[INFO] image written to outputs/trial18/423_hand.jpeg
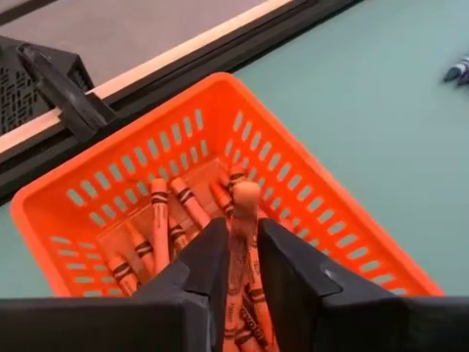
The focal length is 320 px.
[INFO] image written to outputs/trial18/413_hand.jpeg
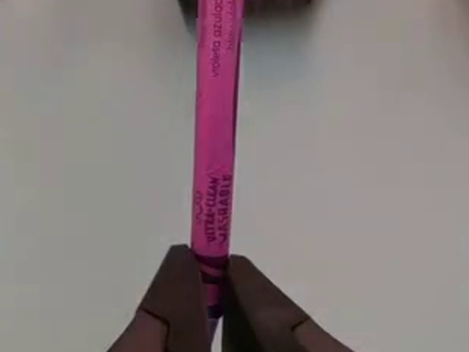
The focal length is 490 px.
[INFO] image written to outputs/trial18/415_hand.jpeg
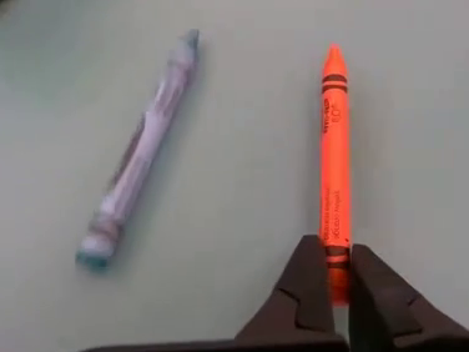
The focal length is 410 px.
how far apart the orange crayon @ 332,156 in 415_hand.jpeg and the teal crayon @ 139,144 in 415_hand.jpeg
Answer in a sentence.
The Euclidean distance from the orange crayon @ 332,156 in 415_hand.jpeg to the teal crayon @ 139,144 in 415_hand.jpeg measures 2.2 inches.
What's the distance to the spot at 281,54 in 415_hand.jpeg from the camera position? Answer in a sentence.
From where the picture was taken, the spot at 281,54 in 415_hand.jpeg is about 5.7 inches away.
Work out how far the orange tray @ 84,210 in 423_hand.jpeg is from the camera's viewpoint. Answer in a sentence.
The camera sees the orange tray @ 84,210 in 423_hand.jpeg at a depth of 6.0 inches.
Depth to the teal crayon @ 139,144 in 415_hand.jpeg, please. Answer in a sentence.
The camera depth at the teal crayon @ 139,144 in 415_hand.jpeg is 4.9 inches.
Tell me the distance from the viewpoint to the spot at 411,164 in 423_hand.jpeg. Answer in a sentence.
The distance between the lens and the spot at 411,164 in 423_hand.jpeg is 8.7 inches.
